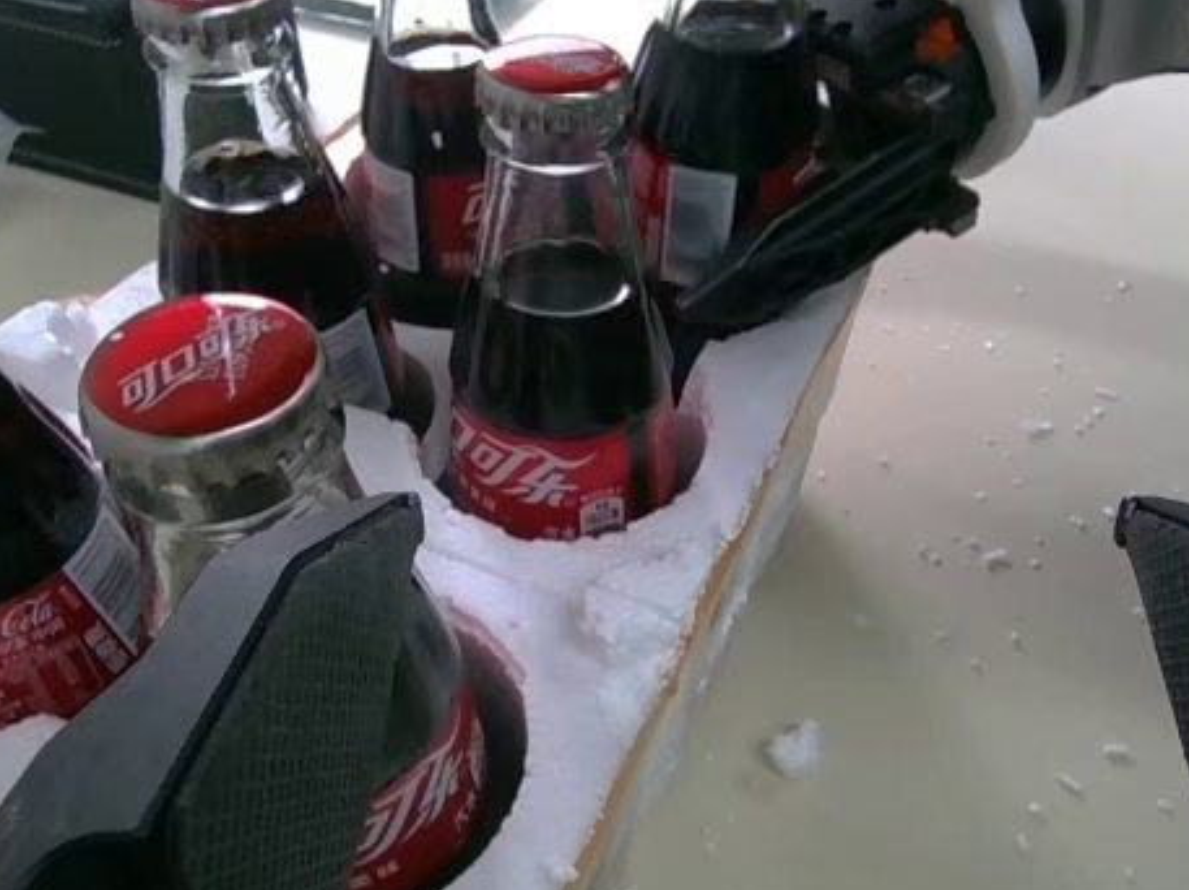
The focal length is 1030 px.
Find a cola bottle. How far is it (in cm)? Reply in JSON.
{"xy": [253, 206], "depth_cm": 21.1}
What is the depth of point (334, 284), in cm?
22.7
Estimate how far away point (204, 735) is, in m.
0.062
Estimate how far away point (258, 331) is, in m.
0.122
